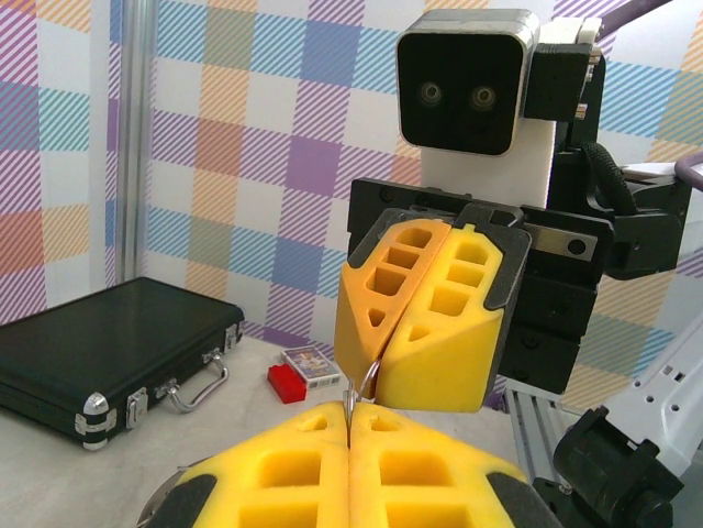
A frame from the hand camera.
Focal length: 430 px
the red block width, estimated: 3.6 cm
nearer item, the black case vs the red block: the black case
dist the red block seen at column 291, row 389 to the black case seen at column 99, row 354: 23.8 cm
